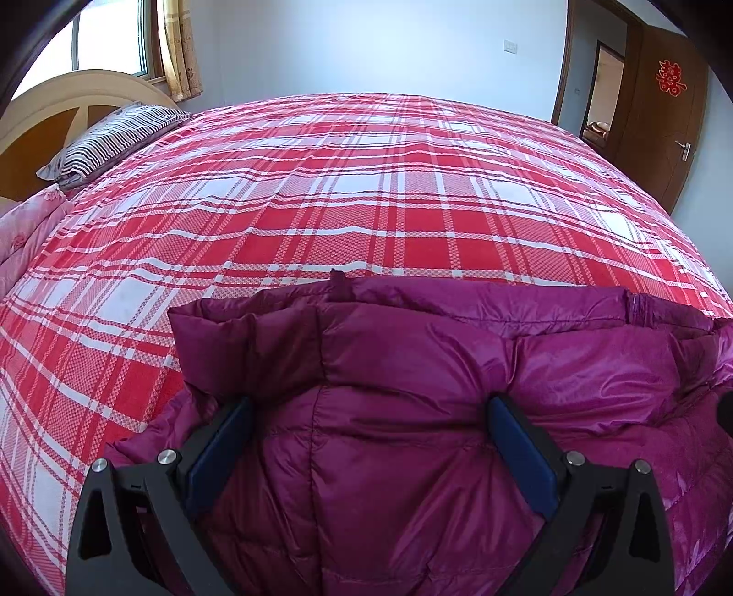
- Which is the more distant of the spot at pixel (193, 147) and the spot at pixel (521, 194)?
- the spot at pixel (193, 147)
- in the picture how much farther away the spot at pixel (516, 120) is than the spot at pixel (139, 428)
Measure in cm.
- 57.3 cm
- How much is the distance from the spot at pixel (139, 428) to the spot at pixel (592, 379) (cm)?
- 21.9 cm
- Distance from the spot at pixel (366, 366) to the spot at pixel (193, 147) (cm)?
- 58.6 cm
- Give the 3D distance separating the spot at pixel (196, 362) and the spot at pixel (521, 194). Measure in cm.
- 31.0 cm
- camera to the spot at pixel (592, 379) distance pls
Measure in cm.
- 9.4 cm
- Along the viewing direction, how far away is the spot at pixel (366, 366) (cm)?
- 10.0 cm
